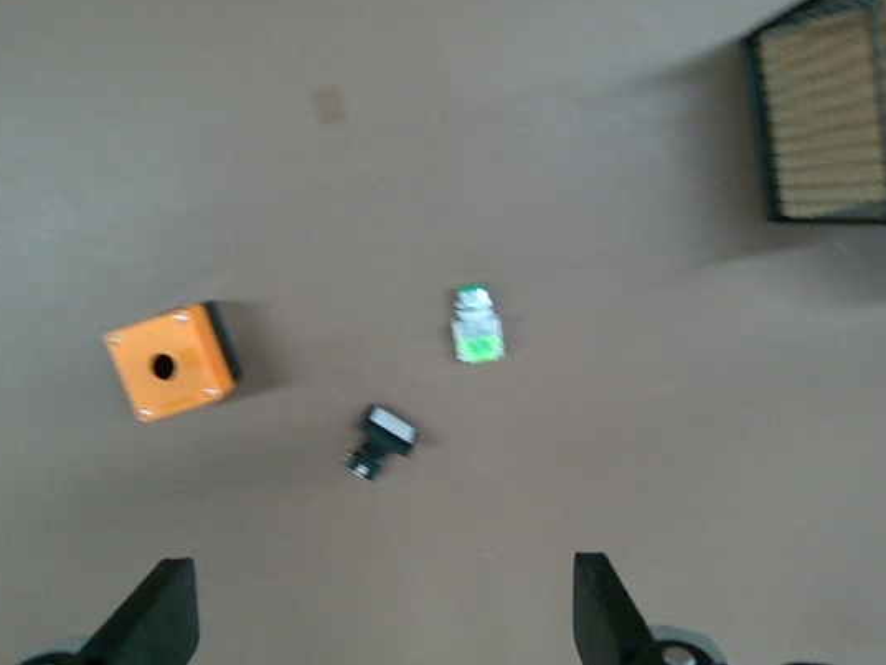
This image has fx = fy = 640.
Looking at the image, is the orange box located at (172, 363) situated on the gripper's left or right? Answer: left
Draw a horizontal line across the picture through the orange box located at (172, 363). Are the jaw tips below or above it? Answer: below
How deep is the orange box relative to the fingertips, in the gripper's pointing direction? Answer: 348 millimeters
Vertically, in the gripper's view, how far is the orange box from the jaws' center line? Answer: up: 4 millimeters
